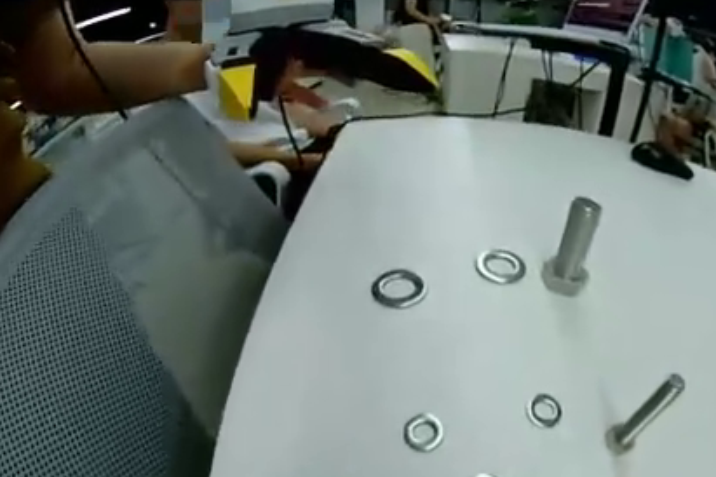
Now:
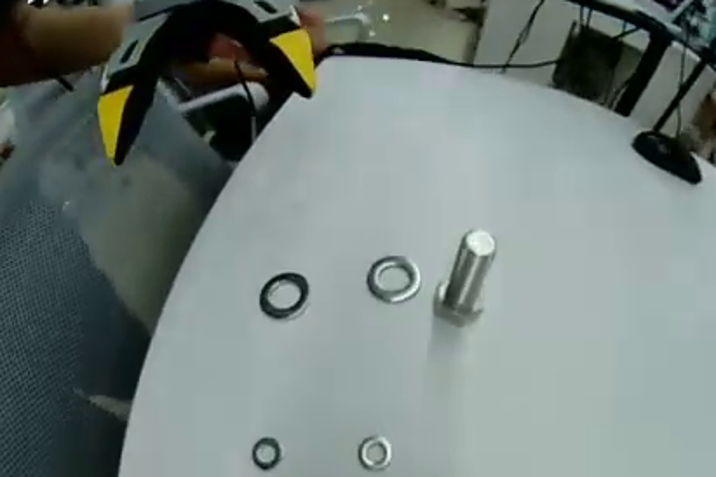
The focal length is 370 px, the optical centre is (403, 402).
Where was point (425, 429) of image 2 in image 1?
[578, 382]
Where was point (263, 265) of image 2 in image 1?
[367, 265]
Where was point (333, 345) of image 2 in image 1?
[465, 322]
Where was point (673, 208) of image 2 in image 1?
[679, 201]
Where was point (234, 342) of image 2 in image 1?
[353, 332]
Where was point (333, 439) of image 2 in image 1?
[495, 405]
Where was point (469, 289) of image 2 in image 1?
[578, 256]
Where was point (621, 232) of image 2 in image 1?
[652, 220]
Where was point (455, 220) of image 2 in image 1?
[529, 218]
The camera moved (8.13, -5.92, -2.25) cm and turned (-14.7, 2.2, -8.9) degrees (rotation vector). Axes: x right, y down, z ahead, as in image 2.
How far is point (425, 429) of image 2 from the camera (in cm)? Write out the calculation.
Same point in image 1: (578, 382)
Lens distortion: too large to triangulate
Estimated depth ~ 20.7 cm
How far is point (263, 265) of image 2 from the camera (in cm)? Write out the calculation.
Same point in image 1: (367, 265)
Lens distortion: too large to triangulate
Estimated depth ~ 23.1 cm
